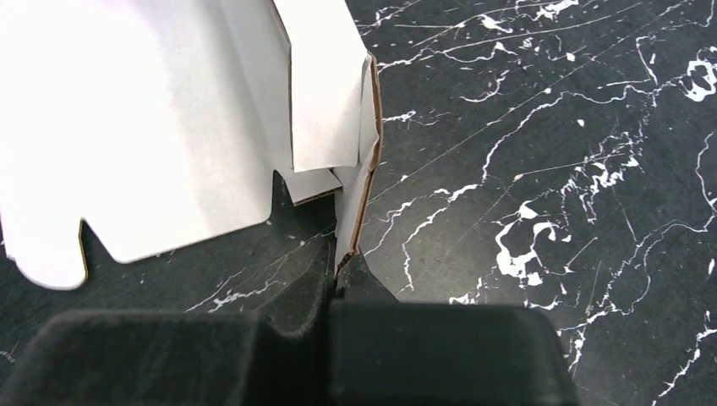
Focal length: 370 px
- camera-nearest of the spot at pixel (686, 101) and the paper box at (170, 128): the paper box at (170, 128)
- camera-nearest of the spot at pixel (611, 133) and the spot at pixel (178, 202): the spot at pixel (178, 202)
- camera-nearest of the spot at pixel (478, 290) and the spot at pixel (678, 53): the spot at pixel (478, 290)
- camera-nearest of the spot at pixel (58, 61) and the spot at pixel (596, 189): the spot at pixel (58, 61)
